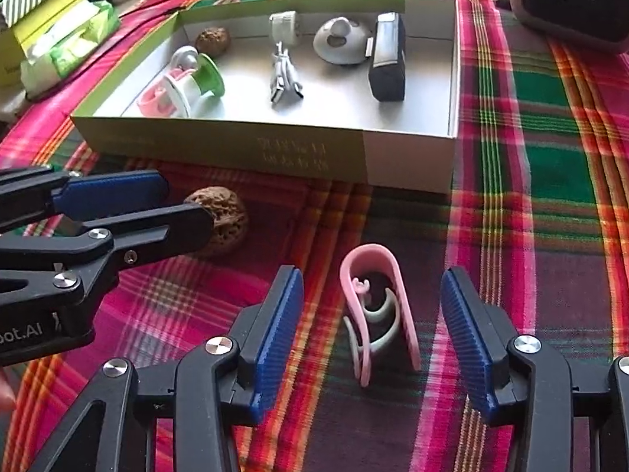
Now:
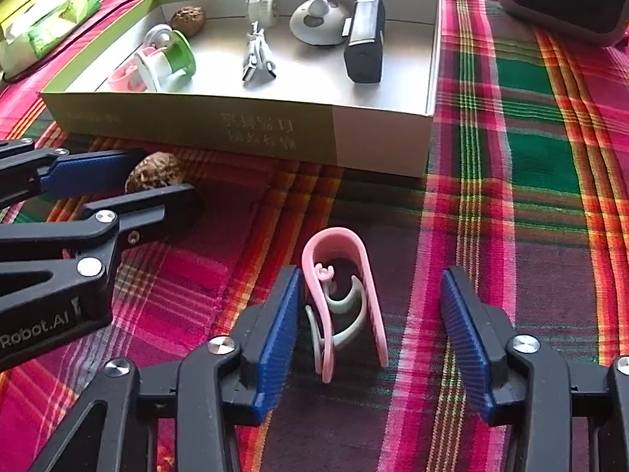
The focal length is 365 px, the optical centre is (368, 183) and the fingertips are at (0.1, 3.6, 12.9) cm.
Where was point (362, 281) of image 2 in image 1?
[395, 293]
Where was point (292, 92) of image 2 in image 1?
[320, 112]
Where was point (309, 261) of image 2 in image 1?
[347, 276]
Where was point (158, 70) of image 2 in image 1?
[187, 92]
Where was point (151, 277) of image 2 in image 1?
[194, 293]
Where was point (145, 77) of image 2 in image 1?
[175, 99]
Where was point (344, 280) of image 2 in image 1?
[378, 292]
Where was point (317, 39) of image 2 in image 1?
[341, 59]
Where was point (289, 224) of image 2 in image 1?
[324, 240]
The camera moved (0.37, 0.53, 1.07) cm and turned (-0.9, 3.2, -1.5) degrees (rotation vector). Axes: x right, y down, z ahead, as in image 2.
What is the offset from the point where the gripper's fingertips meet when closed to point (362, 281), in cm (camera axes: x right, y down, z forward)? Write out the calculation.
In image 1: (395, 293)
Lens distortion: too large to triangulate
Depth ≈ 11.5 cm
Right of the camera = (x − centre x) × depth / focal length = (362 − 368) × 11.5 / 365 = -0.2 cm
Down from the camera = (y − centre y) × depth / focal length = (281 − 183) × 11.5 / 365 = 3.1 cm
Offset = (right, down, depth) − fingertips = (-0.2, 3.1, 11.5) − (0.1, 3.6, 12.9) = (-0.3, -0.5, -1.4) cm
Would closing now pinch that exact spot? yes
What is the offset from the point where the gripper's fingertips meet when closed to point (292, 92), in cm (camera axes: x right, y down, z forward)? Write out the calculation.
In image 1: (320, 112)
Lens distortion: too large to triangulate
Depth ≈ 19.5 cm
Right of the camera ≈ -4.2 cm
Down from the camera ≈ -5.1 cm
Offset = (right, down, depth) − fingertips = (-4.2, -5.1, 19.5) − (0.1, 3.6, 12.9) = (-4.3, -8.7, 6.6) cm
Would closing now pinch that exact spot? no
